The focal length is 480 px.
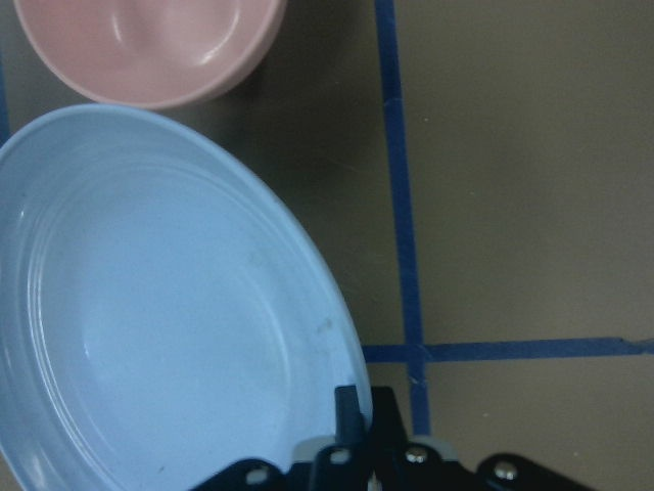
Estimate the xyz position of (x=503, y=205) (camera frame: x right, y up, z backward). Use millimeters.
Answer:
(90, 21, -247)

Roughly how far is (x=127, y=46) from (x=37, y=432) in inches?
7.79

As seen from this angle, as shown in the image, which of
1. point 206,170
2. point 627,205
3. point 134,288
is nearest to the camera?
point 206,170

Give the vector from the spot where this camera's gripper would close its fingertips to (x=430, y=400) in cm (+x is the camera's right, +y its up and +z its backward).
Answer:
(4.4, -2.7, -10.0)

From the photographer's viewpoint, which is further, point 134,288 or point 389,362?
point 389,362

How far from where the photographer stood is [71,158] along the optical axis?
0.173m

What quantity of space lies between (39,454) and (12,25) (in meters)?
0.246

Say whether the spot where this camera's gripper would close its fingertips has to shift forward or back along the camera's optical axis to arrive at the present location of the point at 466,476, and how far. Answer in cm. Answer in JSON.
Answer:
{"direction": "back", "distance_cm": 4.9}

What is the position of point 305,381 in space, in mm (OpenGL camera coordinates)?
(-9, -49, -171)

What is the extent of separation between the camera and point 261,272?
0.549 feet

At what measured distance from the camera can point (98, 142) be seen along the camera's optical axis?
0.164 m

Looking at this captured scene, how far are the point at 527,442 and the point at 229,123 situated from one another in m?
0.238

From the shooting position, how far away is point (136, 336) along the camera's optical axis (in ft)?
0.658

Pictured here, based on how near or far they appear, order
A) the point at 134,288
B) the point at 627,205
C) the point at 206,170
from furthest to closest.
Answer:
the point at 627,205, the point at 134,288, the point at 206,170

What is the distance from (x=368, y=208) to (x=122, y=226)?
0.413 feet

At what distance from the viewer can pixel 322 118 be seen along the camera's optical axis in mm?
258

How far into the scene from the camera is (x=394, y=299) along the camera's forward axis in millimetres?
259

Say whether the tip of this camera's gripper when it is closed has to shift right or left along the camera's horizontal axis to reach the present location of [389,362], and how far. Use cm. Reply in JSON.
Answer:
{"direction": "right", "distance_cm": 2.2}

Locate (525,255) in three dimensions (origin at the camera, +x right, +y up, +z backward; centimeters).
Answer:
(10.2, -0.5, -24.7)

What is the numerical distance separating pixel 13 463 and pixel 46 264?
0.285 feet

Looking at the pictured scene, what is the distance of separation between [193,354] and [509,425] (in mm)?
172

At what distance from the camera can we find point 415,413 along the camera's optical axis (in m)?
0.261

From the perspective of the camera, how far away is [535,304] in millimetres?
248

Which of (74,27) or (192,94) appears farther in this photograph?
(74,27)

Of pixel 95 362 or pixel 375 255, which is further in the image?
pixel 375 255

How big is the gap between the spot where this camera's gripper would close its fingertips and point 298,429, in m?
0.030

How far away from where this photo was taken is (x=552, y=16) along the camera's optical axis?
0.774 feet
